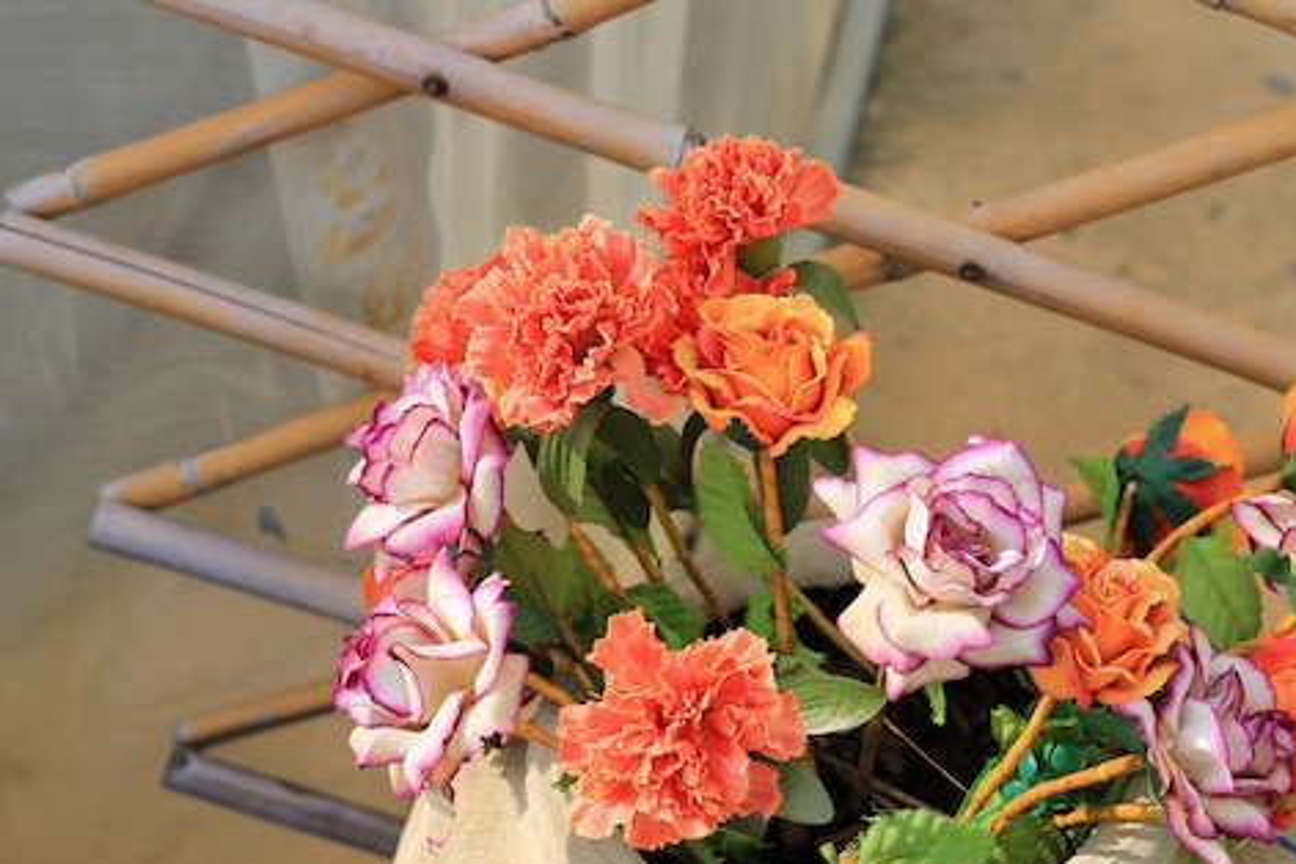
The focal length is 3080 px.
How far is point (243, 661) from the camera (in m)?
1.75
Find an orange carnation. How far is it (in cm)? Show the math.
Pixel: (675, 736)
Opposite edges: (570, 793), (774, 683)
Apparent span = sqrt((774 - 570)^2 + (793 - 683)^2) = 232 px
Physical span: about 8.2 cm
Depth = focal length * physical span / apparent span = 3080 * 8.2 / 232 = 108.9 cm
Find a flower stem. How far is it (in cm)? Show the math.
Pixel: (777, 543)
Opposite edges: (763, 449), (788, 653)
Apparent span = sqrt((788 - 763)^2 + (653 - 449)^2) = 206 px
Physical span: about 7.9 cm
Depth = focal length * physical span / apparent span = 3080 * 7.9 / 206 = 118.1 cm
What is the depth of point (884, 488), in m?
1.10
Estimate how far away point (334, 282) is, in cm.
153.5
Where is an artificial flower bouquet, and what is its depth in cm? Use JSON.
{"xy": [881, 667], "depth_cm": 111.6}
